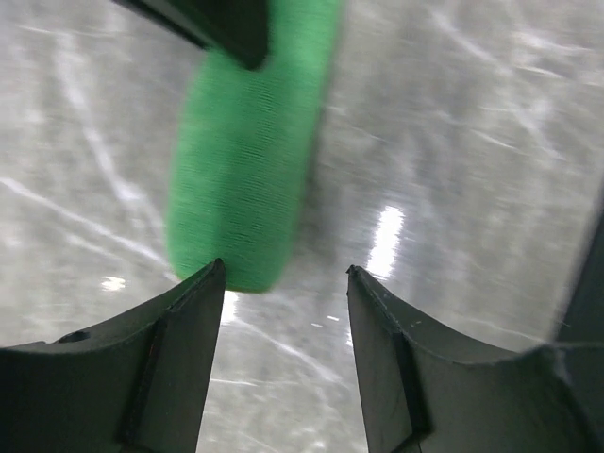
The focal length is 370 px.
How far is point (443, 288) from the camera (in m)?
0.216
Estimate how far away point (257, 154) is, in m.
0.152
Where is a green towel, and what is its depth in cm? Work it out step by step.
Pixel: (248, 123)
Opposite edges: (181, 123), (310, 150)
Apparent size = sqrt((310 - 181)^2 + (150 - 123)^2) = 132 px
True size ≈ 5.7 cm
Distance = focal length * true size / apparent size = 370 * 5.7 / 132 = 16.0 cm
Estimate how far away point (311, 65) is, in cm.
16.0
